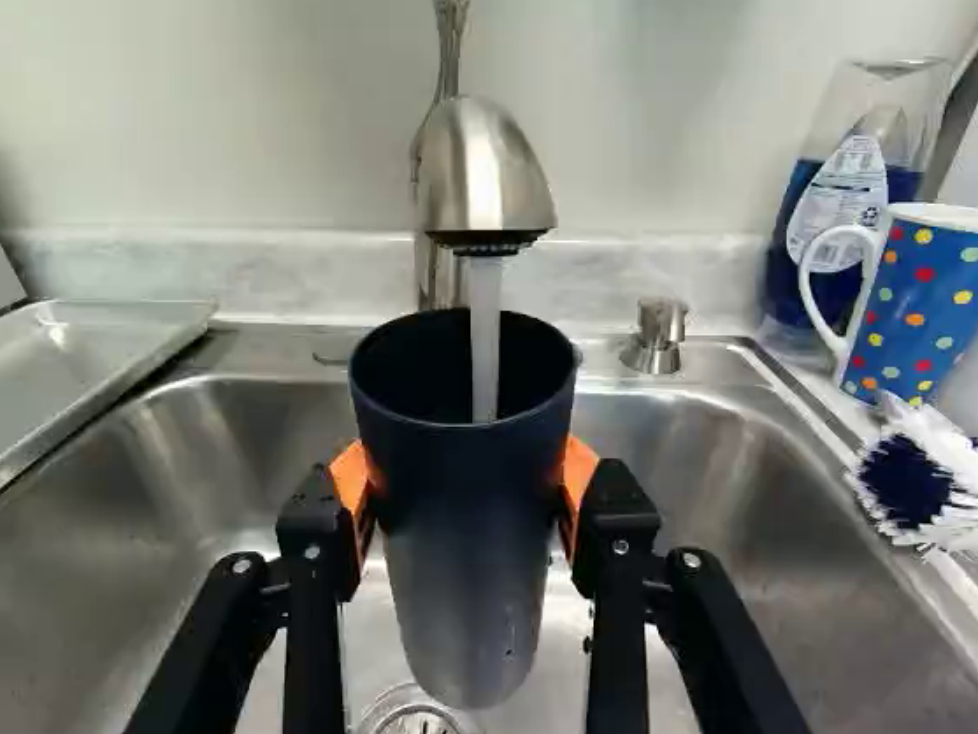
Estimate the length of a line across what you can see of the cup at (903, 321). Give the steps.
True size ≈ 13.7 cm
Endpoints: (903, 204), (903, 397)
Size in the image = 397 - 204 = 193 px
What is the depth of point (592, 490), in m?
0.132
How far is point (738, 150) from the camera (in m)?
0.373
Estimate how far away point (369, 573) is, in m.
0.397
